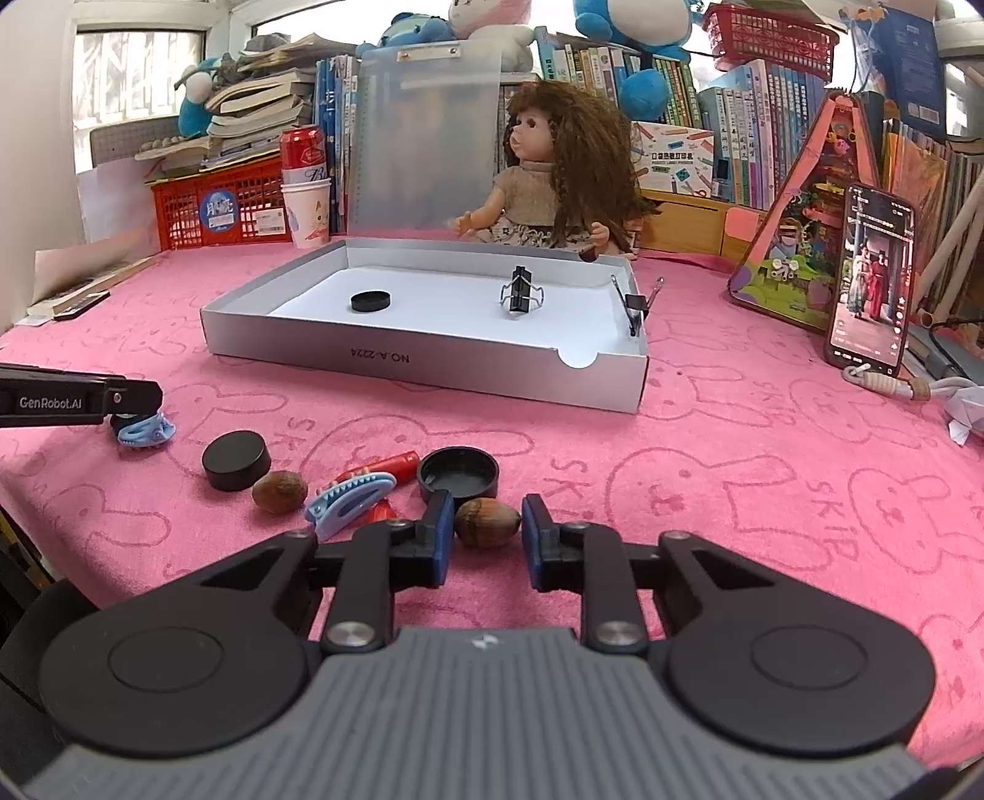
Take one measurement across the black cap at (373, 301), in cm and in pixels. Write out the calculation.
Physical span: about 3.4 cm
Edge pixels: (350, 301), (390, 301)
Apparent span = 390 - 350 = 40 px
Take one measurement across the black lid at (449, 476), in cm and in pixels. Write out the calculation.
Physical span: about 3.2 cm
Edge pixels: (416, 476), (499, 476)
Apparent span = 499 - 416 = 83 px
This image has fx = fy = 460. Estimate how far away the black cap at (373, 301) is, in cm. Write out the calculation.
Depth = focal length * physical span / apparent span = 460 * 3.4 / 40 = 39.1 cm
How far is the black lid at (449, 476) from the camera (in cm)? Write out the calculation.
Depth = focal length * physical span / apparent span = 460 * 3.2 / 83 = 17.7 cm
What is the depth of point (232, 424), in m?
0.228
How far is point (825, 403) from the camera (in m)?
0.257
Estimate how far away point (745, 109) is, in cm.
46.8
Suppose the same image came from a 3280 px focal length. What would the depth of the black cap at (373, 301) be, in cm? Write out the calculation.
Depth = focal length * physical span / apparent span = 3280 * 3.4 / 40 = 278.8 cm
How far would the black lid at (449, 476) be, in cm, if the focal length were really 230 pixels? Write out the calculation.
Depth = focal length * physical span / apparent span = 230 * 3.2 / 83 = 8.9 cm
